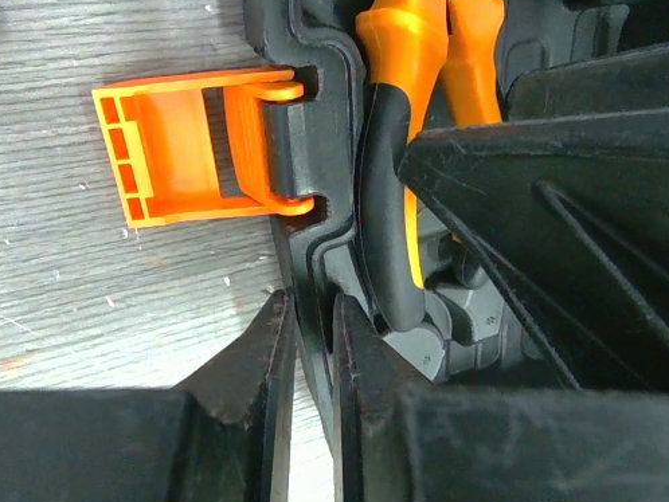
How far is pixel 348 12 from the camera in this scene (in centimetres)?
13.7

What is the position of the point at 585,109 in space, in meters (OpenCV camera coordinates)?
(0.064, -0.036, 0.135)

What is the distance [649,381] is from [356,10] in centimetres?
10.9

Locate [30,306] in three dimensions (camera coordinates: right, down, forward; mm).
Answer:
(-84, 15, 141)

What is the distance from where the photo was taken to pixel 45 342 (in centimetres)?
14.7

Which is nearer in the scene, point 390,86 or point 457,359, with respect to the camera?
point 390,86

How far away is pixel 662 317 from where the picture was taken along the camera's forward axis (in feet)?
0.285

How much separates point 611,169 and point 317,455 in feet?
0.546

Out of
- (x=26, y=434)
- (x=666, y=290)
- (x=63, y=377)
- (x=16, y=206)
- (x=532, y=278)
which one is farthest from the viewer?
(x=63, y=377)

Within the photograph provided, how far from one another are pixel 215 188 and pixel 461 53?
0.074 metres

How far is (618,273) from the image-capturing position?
8.9 cm

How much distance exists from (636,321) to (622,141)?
0.099ft

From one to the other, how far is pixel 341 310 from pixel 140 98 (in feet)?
0.235

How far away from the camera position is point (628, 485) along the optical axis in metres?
0.032

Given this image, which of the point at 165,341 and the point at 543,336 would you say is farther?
the point at 165,341

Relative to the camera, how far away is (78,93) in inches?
4.94

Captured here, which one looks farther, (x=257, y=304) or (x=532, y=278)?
(x=257, y=304)

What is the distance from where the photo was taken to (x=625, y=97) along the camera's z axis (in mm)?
126

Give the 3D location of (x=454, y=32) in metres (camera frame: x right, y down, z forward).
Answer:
(0.030, -0.055, 0.132)

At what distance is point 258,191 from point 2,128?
6.3cm

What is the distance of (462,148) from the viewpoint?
0.107m

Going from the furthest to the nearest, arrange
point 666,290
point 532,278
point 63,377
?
point 63,377, point 532,278, point 666,290

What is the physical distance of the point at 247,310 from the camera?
17.1cm
